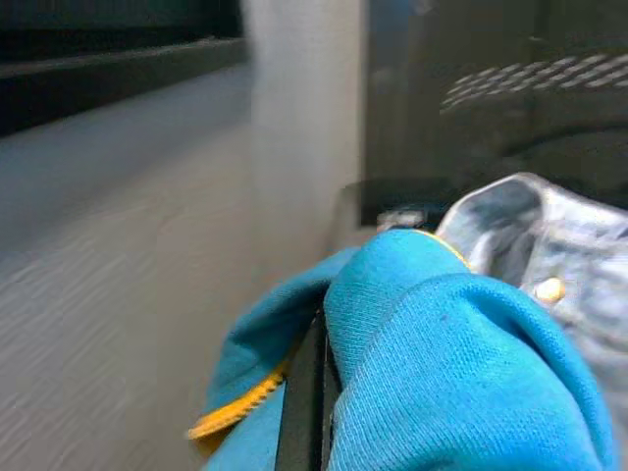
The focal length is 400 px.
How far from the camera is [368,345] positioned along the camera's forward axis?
6.9 cm

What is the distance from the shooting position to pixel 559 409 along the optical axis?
5.9 cm

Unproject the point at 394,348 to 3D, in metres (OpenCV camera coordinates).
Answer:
(0.013, 0.019, 0.067)

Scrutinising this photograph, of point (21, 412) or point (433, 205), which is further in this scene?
point (433, 205)

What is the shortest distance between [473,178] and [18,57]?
0.369 metres

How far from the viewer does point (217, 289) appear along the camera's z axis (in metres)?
0.431

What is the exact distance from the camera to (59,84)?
21.1cm

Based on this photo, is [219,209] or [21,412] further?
[219,209]

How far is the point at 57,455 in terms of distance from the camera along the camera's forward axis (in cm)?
22.6

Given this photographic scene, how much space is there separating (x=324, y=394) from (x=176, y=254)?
0.299m

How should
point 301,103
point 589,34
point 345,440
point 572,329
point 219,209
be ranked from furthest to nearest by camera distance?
1. point 301,103
2. point 219,209
3. point 589,34
4. point 572,329
5. point 345,440

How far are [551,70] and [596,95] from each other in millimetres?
48

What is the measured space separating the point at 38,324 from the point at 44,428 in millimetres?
58

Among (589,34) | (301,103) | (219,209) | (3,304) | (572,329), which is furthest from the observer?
(301,103)

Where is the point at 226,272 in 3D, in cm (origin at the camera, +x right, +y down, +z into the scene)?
(-10.3, 4.3, 45.5)

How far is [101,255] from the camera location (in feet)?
0.833

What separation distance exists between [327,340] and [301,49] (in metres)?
0.484

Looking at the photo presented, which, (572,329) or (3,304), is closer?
(3,304)

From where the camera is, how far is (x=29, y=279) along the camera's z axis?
0.669 ft

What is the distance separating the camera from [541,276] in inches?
11.23

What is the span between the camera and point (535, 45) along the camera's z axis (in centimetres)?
33.6

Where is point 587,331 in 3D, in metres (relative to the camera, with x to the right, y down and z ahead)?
(0.185, 0.066, 0.271)

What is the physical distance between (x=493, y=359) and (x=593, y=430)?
21mm
